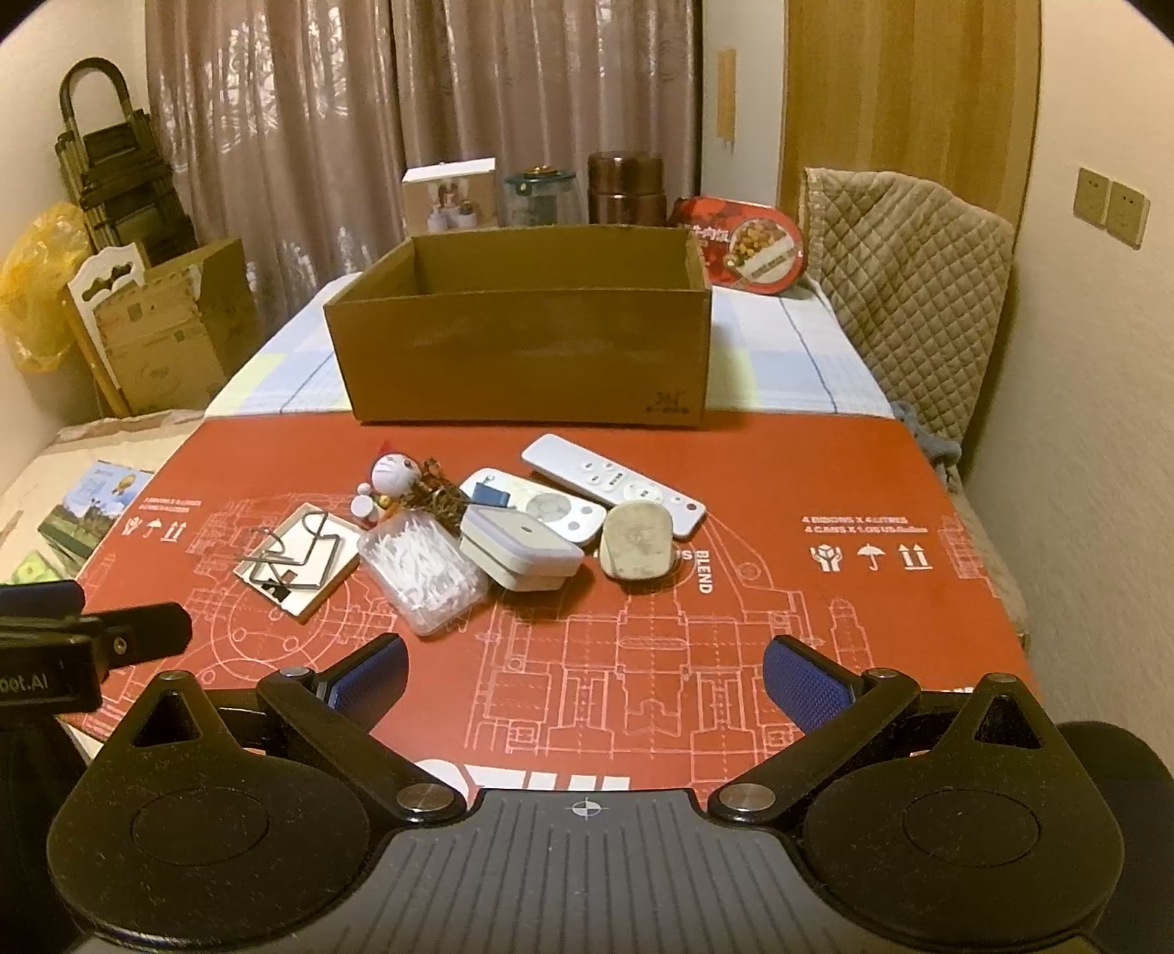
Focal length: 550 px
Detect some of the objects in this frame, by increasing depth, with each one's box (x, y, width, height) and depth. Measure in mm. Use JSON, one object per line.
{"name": "white plastic box", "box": [460, 505, 124, 86], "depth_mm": 307}
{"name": "wooden mouse trap", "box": [234, 503, 129, 120], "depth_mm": 372}
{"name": "white remote control", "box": [461, 468, 146, 78], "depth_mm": 383}
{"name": "small doll figurine", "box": [351, 454, 70, 71], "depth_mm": 387}
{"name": "white remote control", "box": [522, 434, 184, 105], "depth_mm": 410}
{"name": "brown cardboard box", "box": [325, 225, 386, 201], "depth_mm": 421}
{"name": "brown metal canister", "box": [588, 152, 79, 74], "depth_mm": 655}
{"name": "glass jar", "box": [503, 166, 80, 60], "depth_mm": 684}
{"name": "red food container", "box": [669, 197, 135, 97], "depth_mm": 689}
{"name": "quilted beige chair", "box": [800, 168, 229, 479], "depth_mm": 732}
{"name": "brown cardboard box", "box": [95, 239, 165, 175], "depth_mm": 1032}

